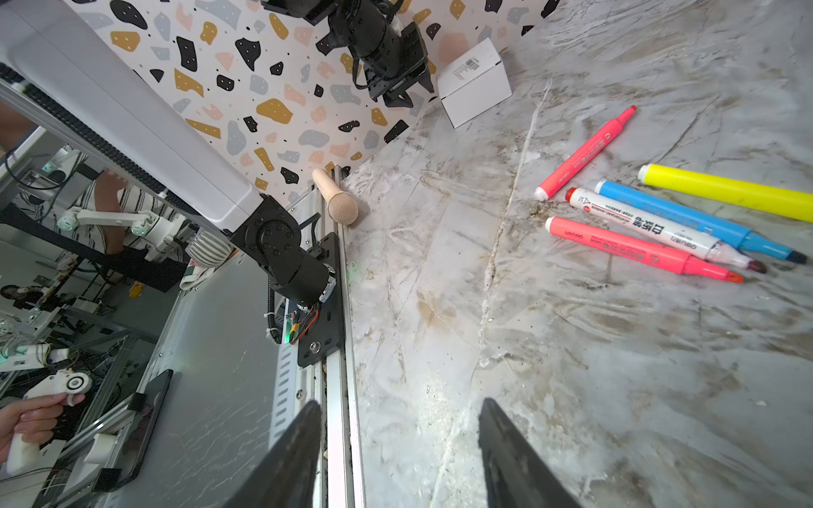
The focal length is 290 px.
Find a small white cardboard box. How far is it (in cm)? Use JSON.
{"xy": [475, 81], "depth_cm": 39.6}
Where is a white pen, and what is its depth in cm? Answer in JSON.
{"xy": [651, 225], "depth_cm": 21.0}
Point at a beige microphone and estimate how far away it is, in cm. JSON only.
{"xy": [337, 197], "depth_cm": 44.9}
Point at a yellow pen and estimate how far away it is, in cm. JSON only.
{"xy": [725, 191], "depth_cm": 19.9}
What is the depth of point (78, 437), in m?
0.587
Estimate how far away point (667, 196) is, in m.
0.228
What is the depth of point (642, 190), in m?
0.240
